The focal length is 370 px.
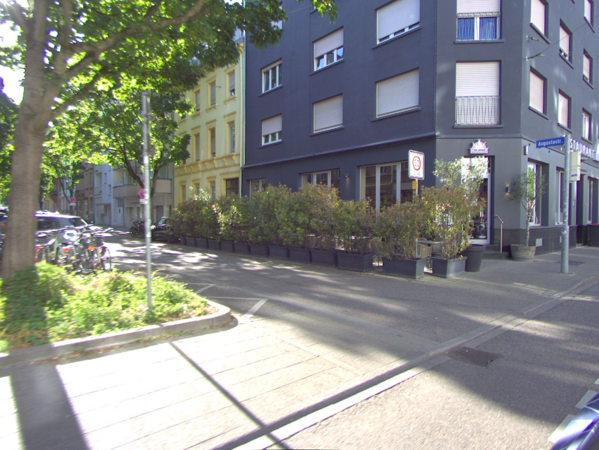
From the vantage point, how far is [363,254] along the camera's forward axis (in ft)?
32.5

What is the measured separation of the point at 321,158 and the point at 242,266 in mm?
7440

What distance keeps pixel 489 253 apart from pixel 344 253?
5.13m

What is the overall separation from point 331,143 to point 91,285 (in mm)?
12224

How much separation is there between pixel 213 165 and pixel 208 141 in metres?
1.70

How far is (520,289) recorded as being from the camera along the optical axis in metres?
7.76

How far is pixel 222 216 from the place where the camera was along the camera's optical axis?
14.6m

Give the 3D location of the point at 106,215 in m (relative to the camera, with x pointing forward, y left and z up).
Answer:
(45.00, 23.51, 1.07)

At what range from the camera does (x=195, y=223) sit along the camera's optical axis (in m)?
16.6

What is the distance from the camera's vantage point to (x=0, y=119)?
2801 cm

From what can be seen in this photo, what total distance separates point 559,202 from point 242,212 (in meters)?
13.7

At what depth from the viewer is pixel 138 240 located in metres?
21.8

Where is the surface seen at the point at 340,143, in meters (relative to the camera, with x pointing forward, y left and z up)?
(15.99, -1.75, 3.36)

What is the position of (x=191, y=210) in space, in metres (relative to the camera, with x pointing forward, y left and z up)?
(17.92, 5.21, 0.65)

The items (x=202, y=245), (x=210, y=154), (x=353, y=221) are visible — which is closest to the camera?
(x=353, y=221)

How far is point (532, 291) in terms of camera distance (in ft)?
25.0

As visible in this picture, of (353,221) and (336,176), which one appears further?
(336,176)

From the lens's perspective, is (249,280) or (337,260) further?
(337,260)

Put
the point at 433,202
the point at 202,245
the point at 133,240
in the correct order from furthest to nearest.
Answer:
the point at 133,240 → the point at 202,245 → the point at 433,202

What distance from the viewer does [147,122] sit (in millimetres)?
4660

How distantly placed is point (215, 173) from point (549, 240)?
1846 centimetres

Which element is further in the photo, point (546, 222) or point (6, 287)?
point (546, 222)

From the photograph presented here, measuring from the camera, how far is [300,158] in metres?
17.8
